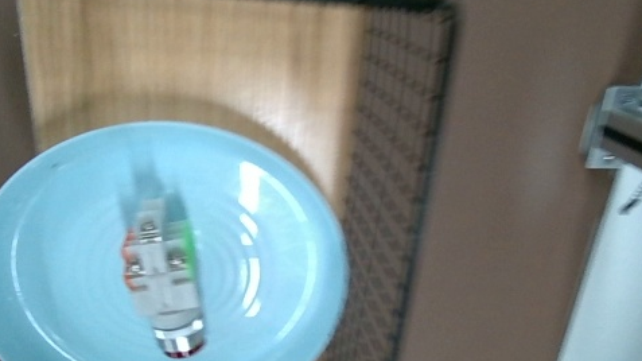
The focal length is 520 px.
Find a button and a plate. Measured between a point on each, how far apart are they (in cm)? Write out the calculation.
Button: at (163, 274), depth ≈ 26.7 cm
Plate: at (41, 282), depth ≈ 26.7 cm
Gap across the image ≈ 6.4 cm
Depth gap = 26.7 - 26.7 = 0.0 cm
Distance = sqrt(gap across the image^2 + depth gap^2) = sqrt(6.4^2 + 0.0^2) = 6.4 cm
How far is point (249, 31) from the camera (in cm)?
24.7
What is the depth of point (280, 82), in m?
0.261
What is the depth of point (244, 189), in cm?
26.6
